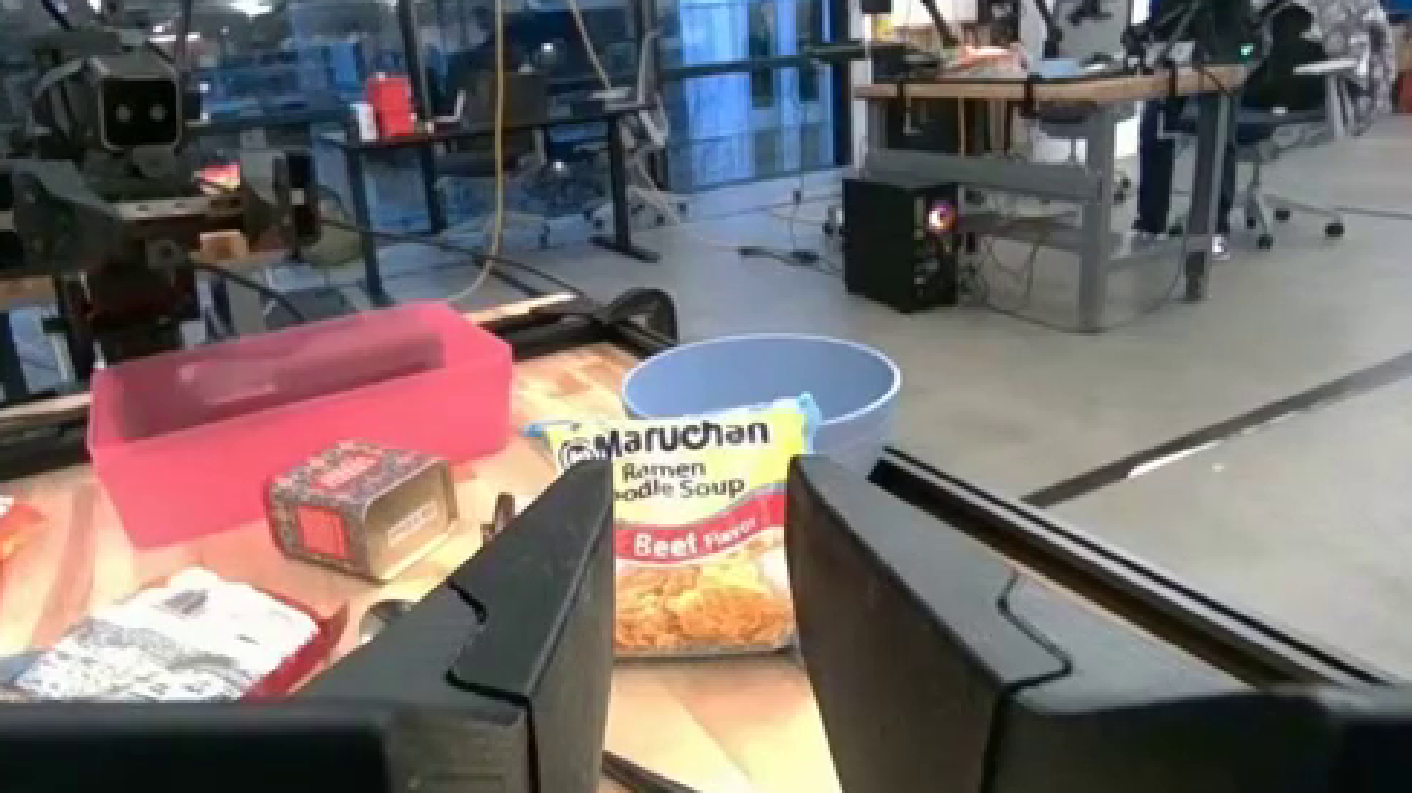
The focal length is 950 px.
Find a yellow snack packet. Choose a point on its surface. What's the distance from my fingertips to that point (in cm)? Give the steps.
Where the fingertips would meet: at (722, 511), depth ≈ 10.9 cm
Yellow snack packet: at (701, 467), depth ≈ 40.7 cm
Forward = object depth - fingertip depth = 40.7 - 10.9 = 29.8 cm
Right of the fingertips ≈ 2.0 cm
Down from the fingertips ≈ 3.2 cm
Distance = sqrt(forward^2 + right^2 + down^2) = sqrt(29.8^2 + 2.0^2 + 3.2^2) = 30.0 cm
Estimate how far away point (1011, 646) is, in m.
0.07
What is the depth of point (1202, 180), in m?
3.44
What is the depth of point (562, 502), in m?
0.10
